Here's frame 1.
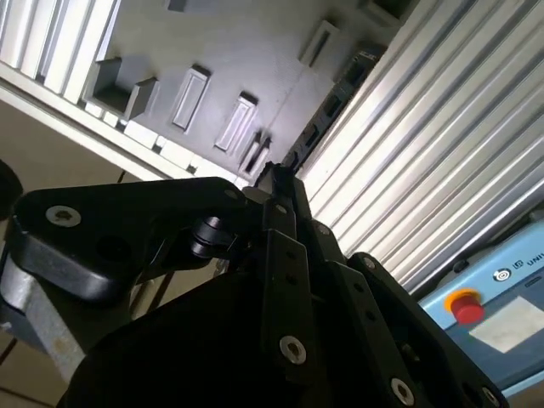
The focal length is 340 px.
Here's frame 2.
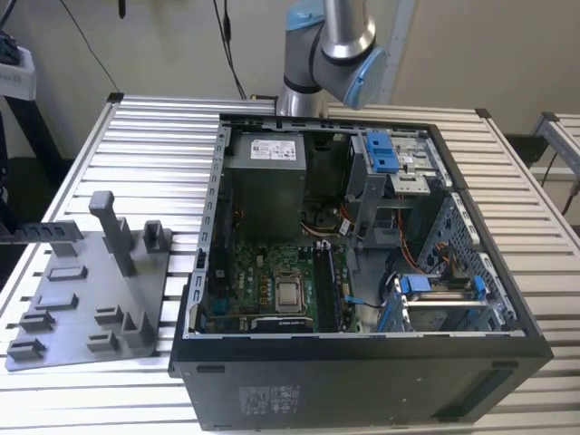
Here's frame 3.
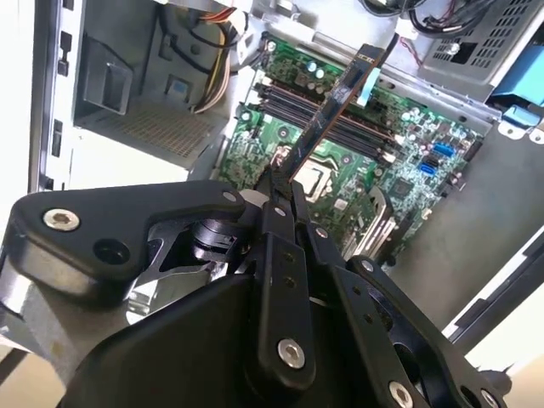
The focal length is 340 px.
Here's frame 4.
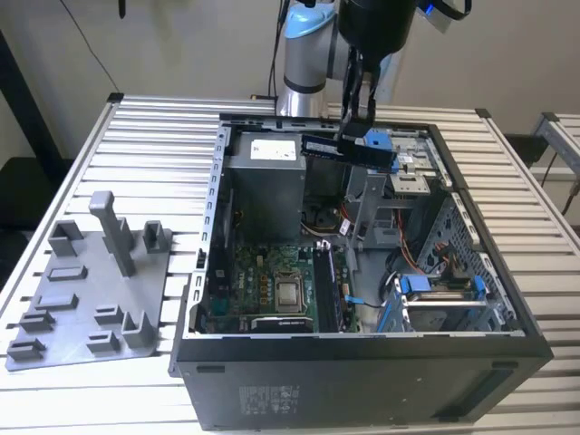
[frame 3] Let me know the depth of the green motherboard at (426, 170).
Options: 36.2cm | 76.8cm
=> 36.2cm
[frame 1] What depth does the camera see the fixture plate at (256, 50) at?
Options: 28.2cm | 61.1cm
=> 28.2cm
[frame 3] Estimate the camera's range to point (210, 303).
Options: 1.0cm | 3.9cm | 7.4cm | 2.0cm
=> 7.4cm
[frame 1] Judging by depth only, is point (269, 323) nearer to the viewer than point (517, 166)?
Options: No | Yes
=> Yes
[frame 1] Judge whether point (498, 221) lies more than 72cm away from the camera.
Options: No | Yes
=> No
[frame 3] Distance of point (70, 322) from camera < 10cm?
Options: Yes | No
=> Yes
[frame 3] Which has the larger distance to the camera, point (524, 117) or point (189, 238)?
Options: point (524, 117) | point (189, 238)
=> point (524, 117)
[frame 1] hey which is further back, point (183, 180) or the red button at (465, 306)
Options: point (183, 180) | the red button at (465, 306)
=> the red button at (465, 306)
